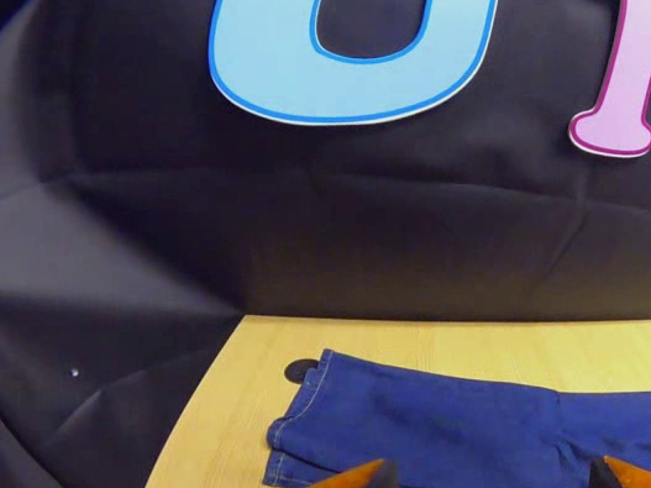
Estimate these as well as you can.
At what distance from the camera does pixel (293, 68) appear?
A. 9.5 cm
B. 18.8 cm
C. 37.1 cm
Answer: C.
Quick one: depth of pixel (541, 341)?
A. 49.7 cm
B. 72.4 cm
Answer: A.
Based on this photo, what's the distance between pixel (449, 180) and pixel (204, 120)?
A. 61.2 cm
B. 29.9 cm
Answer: B.
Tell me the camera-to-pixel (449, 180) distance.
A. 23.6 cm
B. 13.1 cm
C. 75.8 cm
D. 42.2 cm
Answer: D.
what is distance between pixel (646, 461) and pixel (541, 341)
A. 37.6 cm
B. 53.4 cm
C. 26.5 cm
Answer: C.
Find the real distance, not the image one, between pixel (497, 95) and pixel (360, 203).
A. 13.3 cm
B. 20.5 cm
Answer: B.
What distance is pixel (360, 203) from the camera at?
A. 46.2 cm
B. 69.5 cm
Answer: A.
